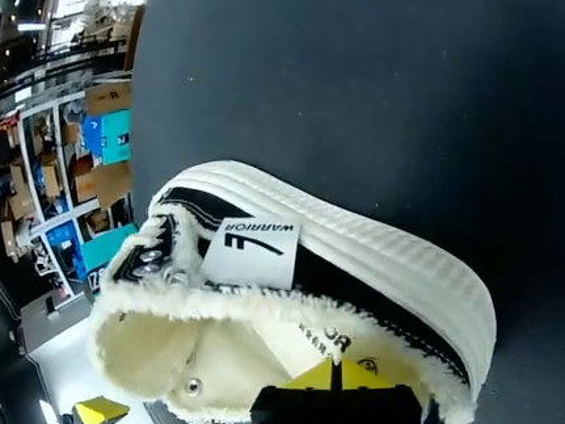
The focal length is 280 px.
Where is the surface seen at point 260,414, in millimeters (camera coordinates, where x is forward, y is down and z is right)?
(63, 56, -9)

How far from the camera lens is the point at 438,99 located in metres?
0.083

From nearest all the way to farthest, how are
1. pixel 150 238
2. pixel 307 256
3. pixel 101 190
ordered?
pixel 307 256, pixel 150 238, pixel 101 190

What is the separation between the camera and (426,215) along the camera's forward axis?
0.322 feet

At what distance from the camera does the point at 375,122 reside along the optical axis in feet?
0.346

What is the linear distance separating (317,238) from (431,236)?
47 mm

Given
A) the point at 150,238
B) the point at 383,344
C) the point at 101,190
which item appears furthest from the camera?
the point at 101,190

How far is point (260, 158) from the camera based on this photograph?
0.550 ft

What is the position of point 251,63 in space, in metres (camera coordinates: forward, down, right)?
(0.154, -0.092, -0.023)

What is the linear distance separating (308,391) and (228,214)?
96 millimetres

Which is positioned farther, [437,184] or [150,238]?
[150,238]

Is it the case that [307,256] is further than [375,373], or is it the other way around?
[307,256]

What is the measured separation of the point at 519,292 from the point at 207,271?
0.397ft

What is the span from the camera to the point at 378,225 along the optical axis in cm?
11.4

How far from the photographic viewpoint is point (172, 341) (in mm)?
131

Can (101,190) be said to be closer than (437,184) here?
No

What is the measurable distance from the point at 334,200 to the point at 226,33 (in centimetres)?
14.6

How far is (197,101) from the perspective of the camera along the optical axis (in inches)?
8.41

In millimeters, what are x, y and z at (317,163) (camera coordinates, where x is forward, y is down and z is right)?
(135, -24, 17)

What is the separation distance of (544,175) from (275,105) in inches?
5.19

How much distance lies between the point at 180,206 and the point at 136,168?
1.159 ft

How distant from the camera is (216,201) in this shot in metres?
0.153

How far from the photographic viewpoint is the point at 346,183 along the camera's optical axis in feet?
0.408
